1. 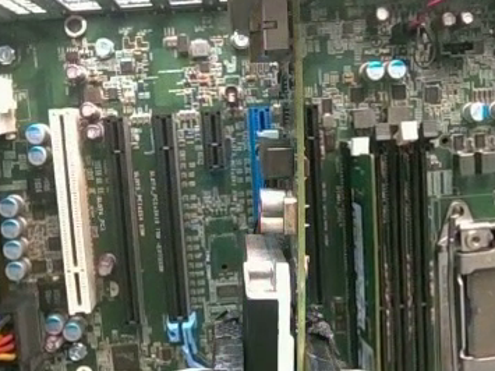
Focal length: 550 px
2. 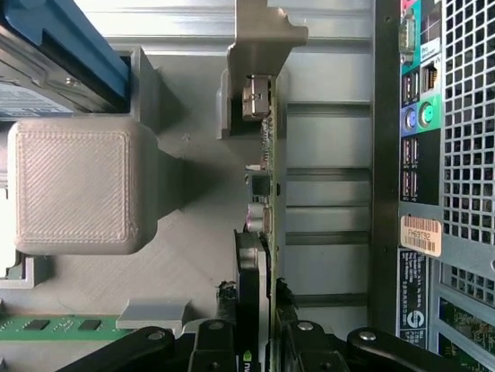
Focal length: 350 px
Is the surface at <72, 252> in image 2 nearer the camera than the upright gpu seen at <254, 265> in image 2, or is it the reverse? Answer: Closer: the surface at <72, 252> in image 2
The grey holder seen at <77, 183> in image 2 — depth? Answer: That's 7.0 cm.
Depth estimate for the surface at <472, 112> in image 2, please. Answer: That's 14.9 cm.
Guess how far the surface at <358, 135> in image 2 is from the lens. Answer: Approximately 22.1 cm.
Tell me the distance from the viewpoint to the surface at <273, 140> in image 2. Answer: The camera is 13.8 cm from the surface at <273, 140> in image 2.
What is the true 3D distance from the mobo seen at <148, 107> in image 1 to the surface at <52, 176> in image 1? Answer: Approximately 5.1 cm.
